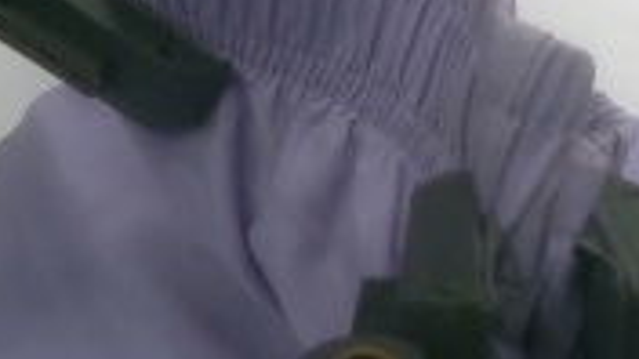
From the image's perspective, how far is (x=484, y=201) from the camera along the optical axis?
0.318ft

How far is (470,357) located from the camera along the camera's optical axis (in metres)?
0.073

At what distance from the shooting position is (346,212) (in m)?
0.127

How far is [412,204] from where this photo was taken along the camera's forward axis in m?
0.095

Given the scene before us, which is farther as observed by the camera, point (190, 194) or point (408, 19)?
point (190, 194)

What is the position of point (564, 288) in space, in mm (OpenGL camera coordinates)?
(29, -13, -90)

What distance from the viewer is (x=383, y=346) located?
71 mm

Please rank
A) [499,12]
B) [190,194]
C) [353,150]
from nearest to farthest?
[499,12]
[353,150]
[190,194]

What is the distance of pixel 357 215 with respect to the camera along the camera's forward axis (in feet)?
0.411

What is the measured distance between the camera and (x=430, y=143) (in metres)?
0.114

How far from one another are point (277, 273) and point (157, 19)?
47 millimetres

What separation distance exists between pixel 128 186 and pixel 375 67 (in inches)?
5.30

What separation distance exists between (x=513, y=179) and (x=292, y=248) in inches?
1.83

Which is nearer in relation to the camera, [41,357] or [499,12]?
[499,12]

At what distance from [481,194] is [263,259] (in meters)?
0.053

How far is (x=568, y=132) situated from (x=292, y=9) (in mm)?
52

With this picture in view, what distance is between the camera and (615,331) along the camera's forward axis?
0.074 metres

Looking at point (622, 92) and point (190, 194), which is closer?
point (190, 194)

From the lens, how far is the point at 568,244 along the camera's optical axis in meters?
0.090

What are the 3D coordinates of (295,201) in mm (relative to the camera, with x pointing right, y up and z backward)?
(-3, -4, -130)

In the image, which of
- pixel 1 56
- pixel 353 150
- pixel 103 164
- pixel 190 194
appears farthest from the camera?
pixel 1 56

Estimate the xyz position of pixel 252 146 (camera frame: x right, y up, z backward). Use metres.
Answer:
(-0.011, 0.006, -0.142)

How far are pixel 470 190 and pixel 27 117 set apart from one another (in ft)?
0.649
